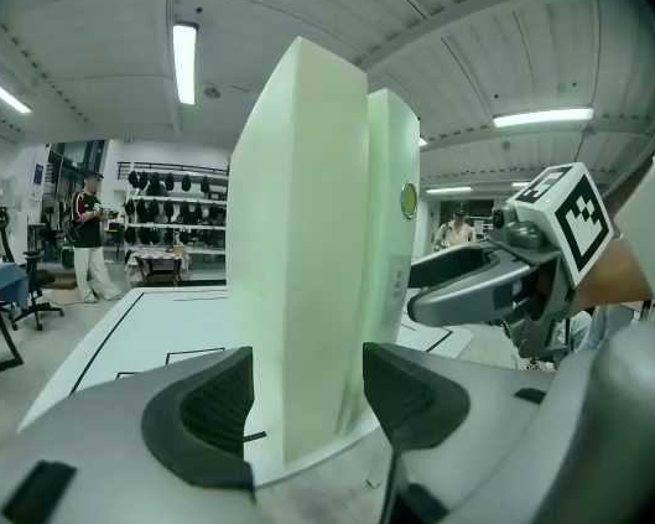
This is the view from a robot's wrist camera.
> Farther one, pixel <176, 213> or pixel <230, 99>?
pixel <176, 213>
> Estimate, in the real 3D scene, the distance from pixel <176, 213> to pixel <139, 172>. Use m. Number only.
0.86
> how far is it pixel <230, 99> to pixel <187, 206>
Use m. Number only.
1.72
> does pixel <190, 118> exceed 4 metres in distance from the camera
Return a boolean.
False
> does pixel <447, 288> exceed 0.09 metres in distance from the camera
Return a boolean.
True
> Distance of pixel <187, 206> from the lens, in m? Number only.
2.30
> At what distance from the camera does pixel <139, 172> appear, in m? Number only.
1.75
